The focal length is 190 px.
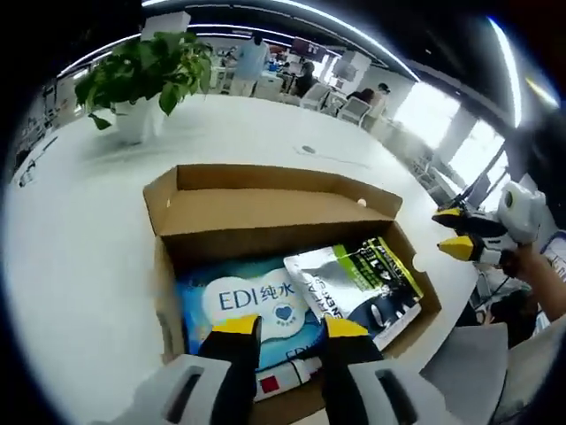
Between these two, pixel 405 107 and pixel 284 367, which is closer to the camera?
pixel 284 367

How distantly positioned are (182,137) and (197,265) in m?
0.39

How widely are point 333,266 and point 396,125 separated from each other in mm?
5055

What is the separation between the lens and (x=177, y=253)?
13.9 centimetres

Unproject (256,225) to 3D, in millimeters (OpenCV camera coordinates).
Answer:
(-30, -4, 160)

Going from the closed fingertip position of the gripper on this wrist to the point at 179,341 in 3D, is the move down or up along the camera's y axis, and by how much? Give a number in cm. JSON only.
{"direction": "down", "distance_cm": 3.3}

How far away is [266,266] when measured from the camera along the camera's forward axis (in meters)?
0.19

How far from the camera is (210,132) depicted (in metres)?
0.42

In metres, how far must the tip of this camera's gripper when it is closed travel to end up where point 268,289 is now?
0.06

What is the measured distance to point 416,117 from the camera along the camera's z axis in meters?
3.44

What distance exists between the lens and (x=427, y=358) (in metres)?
0.21

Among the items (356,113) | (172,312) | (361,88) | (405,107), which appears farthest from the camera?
(361,88)

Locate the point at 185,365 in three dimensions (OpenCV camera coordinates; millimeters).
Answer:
(-41, 52, 50)

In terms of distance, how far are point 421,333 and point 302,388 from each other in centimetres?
14.1

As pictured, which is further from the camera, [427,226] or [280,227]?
[427,226]

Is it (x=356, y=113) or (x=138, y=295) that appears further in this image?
(x=356, y=113)

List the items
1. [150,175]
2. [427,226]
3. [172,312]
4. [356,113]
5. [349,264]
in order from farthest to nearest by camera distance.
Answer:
[356,113] > [427,226] > [150,175] > [349,264] > [172,312]

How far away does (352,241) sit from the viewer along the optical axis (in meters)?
0.24

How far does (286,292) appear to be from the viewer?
0.591 feet

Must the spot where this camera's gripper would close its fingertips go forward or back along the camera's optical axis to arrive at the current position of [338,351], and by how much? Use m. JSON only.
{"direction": "back", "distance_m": 0.061}

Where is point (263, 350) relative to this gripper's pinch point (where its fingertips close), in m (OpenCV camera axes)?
(-0.023, 0.058, 0.019)

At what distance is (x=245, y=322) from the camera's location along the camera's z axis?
0.306 feet

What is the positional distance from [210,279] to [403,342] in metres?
0.22

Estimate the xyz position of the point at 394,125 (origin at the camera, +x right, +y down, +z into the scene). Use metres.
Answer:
(2.579, -2.628, 3.598)

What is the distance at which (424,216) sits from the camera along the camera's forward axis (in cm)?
53.7

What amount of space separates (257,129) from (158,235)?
1.635 ft

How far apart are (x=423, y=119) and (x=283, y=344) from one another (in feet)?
18.22
